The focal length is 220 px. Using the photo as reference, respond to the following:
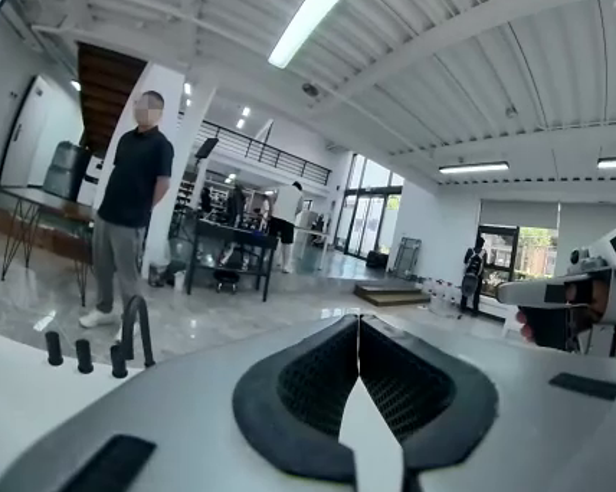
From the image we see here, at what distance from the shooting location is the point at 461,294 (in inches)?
159.47

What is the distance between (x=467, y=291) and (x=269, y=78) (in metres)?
5.263

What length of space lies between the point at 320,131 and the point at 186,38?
235.5 cm

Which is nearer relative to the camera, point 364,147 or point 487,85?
point 487,85

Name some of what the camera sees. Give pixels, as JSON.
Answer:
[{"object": "faucet", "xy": [128, 330]}]

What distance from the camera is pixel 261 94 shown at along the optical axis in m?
2.724

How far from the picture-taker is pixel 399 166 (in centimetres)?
409.2

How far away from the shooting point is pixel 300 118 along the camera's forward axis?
3.080 meters

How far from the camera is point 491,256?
3.768 metres

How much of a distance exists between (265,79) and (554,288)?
353.6 centimetres

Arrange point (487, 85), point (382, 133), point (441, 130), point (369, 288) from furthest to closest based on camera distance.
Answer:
point (369, 288)
point (382, 133)
point (441, 130)
point (487, 85)

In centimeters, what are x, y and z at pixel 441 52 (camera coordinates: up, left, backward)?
(173.8, -112.8, -123.6)

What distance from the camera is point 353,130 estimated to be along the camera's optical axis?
3.428 m

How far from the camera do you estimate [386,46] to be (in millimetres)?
1434

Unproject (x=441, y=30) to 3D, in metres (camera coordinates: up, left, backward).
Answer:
(1.671, -0.959, -0.975)

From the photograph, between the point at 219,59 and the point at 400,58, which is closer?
the point at 400,58

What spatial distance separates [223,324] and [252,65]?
309.9 cm

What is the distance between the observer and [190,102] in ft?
7.964
